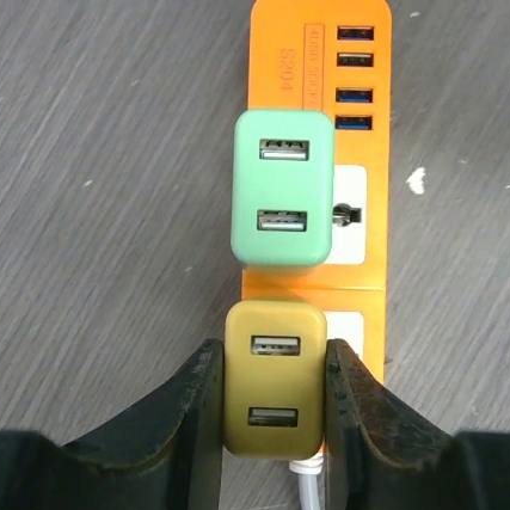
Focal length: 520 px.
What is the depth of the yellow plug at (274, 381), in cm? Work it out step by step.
Physical size ≈ 3.9 cm
Endpoints: (273, 457), (276, 300)
Apparent size = sqrt((276 - 273)^2 + (457 - 300)^2) = 157 px
Distance = focal length * physical size / apparent size = 520 * 3.9 / 157 = 12.9 cm
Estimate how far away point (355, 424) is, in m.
0.09
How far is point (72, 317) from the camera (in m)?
0.20
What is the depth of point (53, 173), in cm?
20.6
